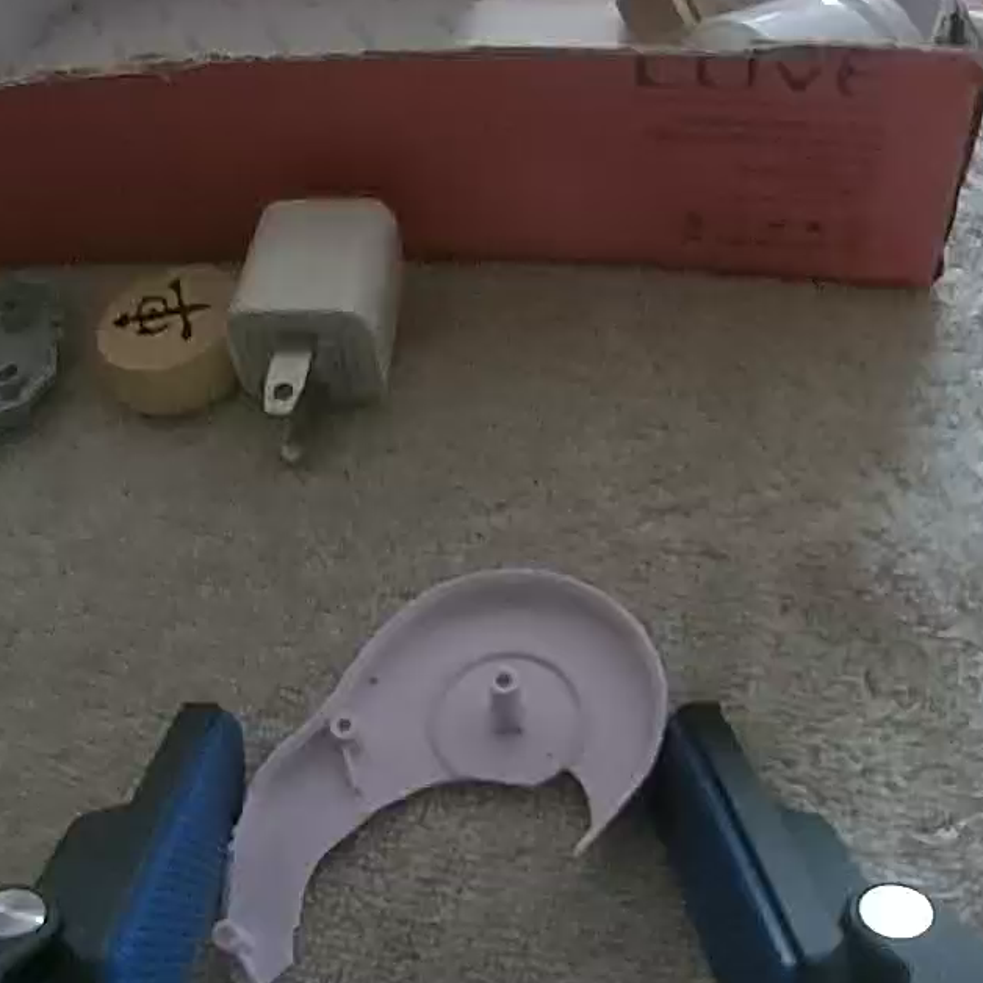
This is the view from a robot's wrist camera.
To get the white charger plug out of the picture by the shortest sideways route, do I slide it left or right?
Left.
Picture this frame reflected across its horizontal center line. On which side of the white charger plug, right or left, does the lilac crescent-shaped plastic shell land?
Right.
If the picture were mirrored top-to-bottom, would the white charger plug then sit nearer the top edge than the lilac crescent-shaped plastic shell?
No.
